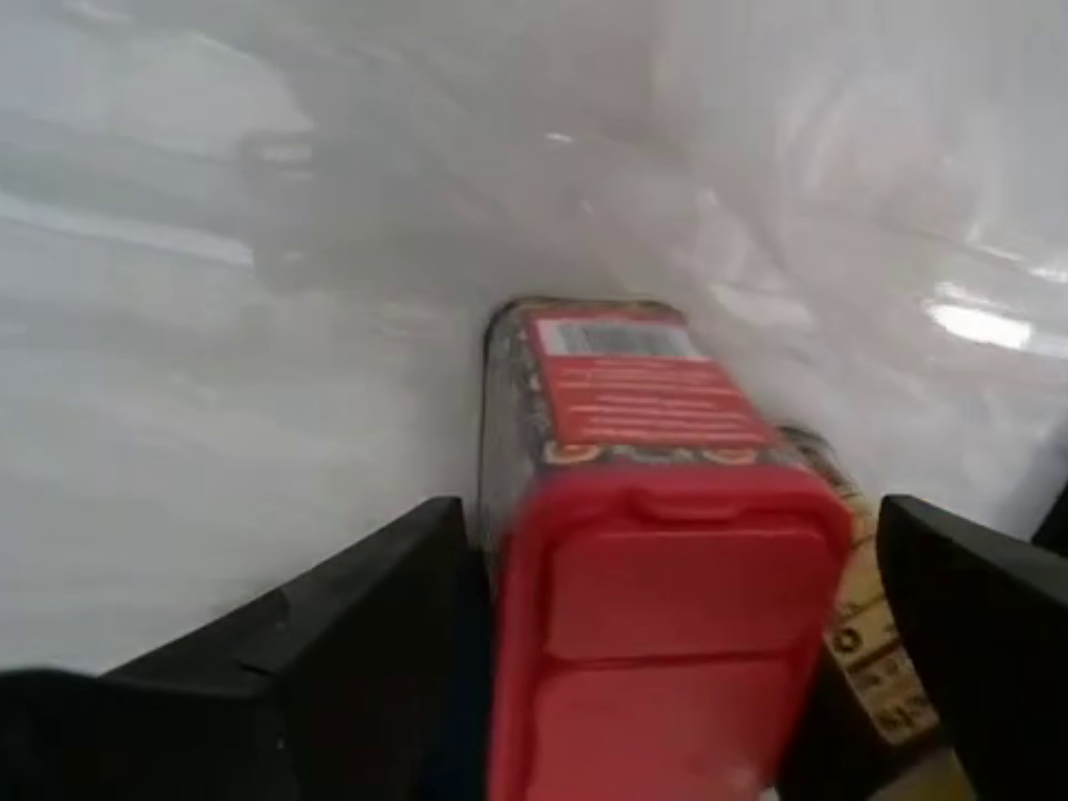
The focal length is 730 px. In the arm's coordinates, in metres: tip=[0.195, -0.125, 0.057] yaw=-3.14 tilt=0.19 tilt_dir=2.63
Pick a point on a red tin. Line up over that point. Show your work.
Red tin: at (650, 512)
Spot straight below the gripper: (678, 527)
Offset right in the picture ≈ -0.008 m
Offset up in the picture ≈ 0.013 m
Picture right, in the arm's axes = (cos(yaw), sin(yaw)) = (cos(-3.14), sin(-3.14)) = (-1.000, -0.002)
Picture up, in the arm's axes = (-sin(yaw), cos(yaw)) = (0.002, -1.000)
Move = offset right · picture right + offset up · picture up = -0.008 · (-1.000, -0.002) + 0.013 · (0.002, -1.000) = (0.008, -0.013) m
New position = tip + move = (0.195, -0.125) + (0.008, -0.013) = (0.203, -0.138) m
Distance to move = √(0.008² + (-0.013)²) = 0.015 m
Lined up to begin with (within 0.02 m)? 0.015 < 0.02, so yes
